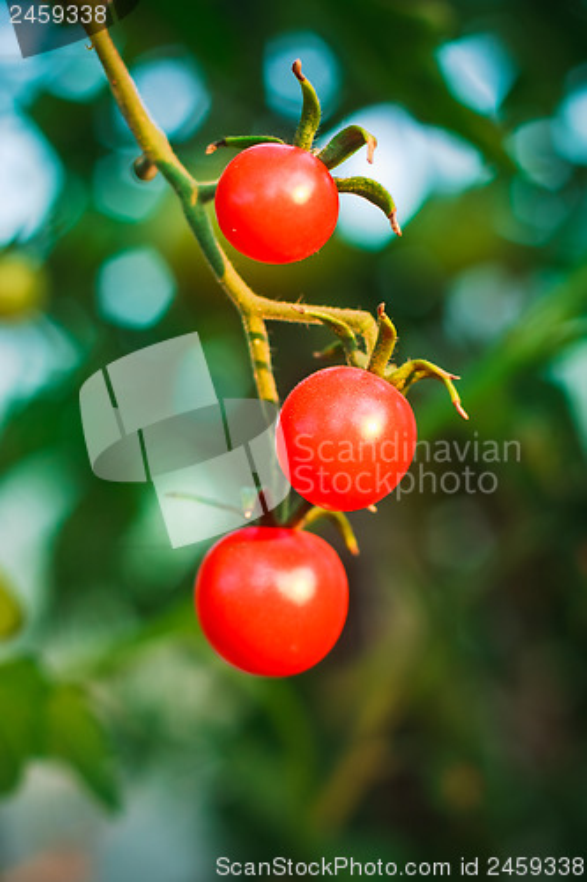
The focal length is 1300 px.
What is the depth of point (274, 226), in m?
0.188
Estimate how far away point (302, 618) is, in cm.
21.3
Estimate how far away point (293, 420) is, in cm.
19.4
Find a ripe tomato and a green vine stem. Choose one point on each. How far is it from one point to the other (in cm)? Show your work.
Ripe tomato: at (272, 600), depth ~ 21.3 cm
Green vine stem: at (207, 233), depth ~ 19.9 cm
Gap across the image ~ 5.9 cm
Depth gap = 21.3 - 19.9 = 1.4 cm
Total distance = sqrt(gap across the image**2 + depth gap**2) = sqrt(5.9**2 + 1.4**2) = 6.1 cm
